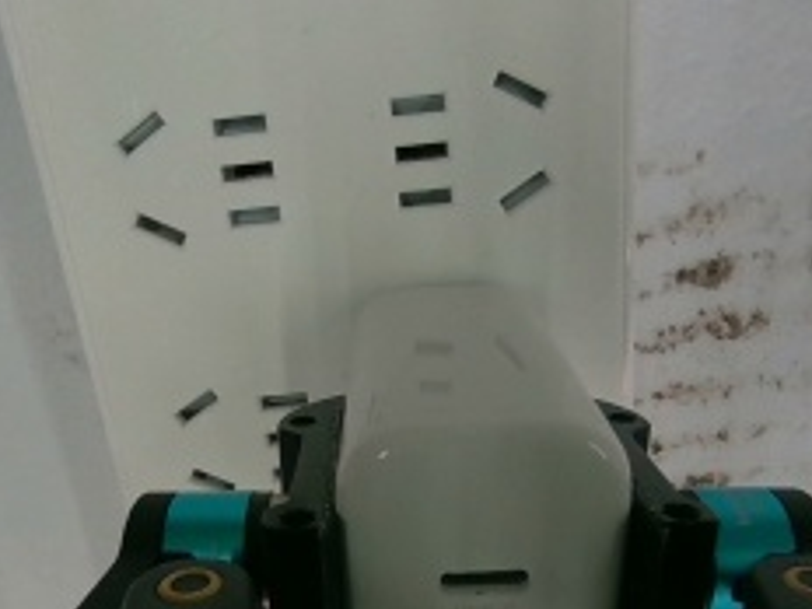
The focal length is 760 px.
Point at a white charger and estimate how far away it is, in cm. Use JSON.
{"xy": [484, 470], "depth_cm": 7.3}
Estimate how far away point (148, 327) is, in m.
0.119
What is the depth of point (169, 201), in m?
0.112
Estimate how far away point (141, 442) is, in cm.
12.7
